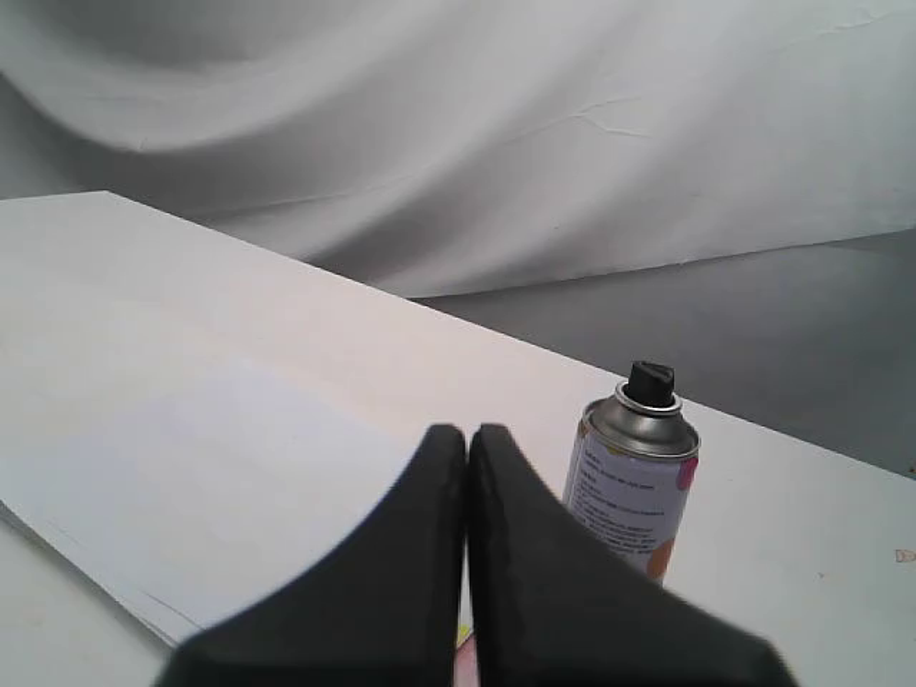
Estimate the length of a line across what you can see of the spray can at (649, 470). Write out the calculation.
Real size ≈ 5.9 cm
Endpoints: (574, 447), (692, 483)
Size in the image = sqrt((692 - 574)^2 + (483 - 447)^2) = 123 px
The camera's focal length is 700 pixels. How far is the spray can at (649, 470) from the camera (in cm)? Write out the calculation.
Depth = focal length * real size / size in the image = 700 * 5.9 / 123 = 33.6 cm
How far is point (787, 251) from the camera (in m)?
0.94
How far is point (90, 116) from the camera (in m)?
1.41
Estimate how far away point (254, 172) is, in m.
1.29
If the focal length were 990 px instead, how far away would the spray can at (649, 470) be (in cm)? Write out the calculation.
Depth = focal length * real size / size in the image = 990 * 5.9 / 123 = 47.5 cm
